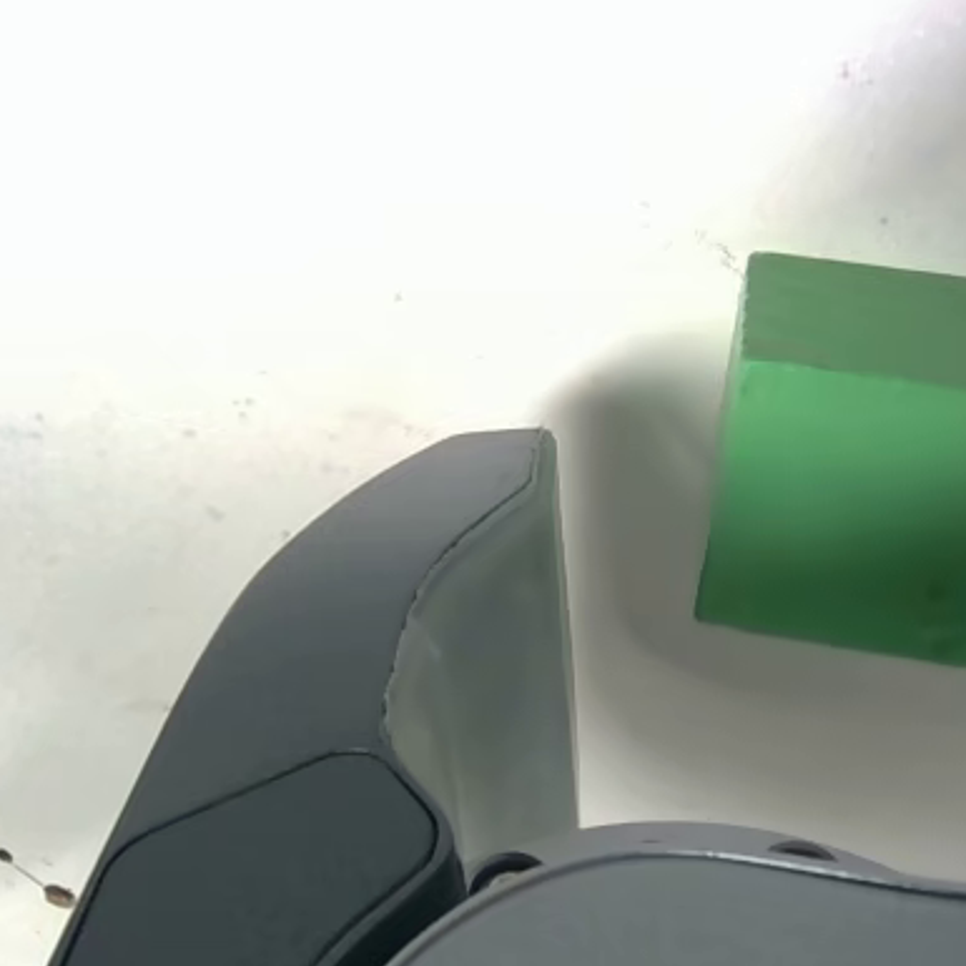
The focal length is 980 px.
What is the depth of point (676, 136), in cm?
13.8
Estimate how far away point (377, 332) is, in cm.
16.5
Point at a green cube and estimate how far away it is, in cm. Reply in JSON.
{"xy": [904, 415], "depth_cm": 11.3}
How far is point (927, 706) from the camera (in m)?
0.19
